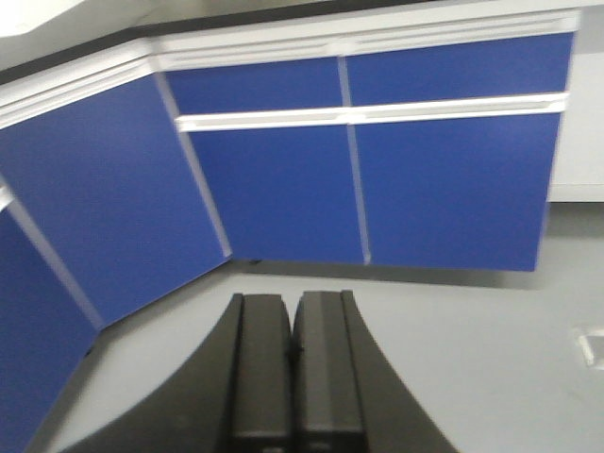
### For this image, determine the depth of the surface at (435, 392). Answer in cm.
97.2 centimetres.

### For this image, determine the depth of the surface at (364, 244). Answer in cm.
116.1 centimetres.

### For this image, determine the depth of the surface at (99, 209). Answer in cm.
105.5 centimetres.

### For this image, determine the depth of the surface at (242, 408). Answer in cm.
8.1 centimetres.

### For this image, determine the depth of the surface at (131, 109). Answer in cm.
99.3 centimetres.

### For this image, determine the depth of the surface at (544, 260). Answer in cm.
120.5 centimetres.

